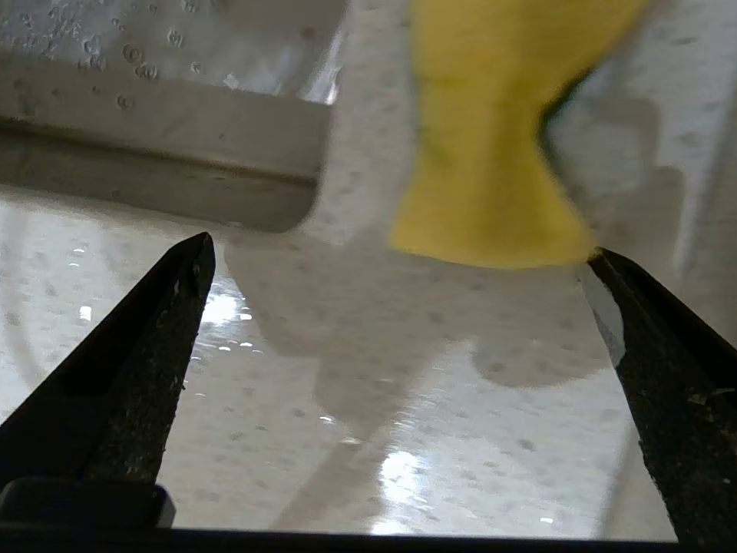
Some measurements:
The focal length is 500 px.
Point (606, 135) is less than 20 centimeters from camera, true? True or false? true
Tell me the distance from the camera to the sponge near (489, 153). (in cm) 11.3
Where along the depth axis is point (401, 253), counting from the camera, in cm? 13.6
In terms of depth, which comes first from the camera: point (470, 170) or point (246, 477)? point (470, 170)
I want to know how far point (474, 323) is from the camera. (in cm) 13.8
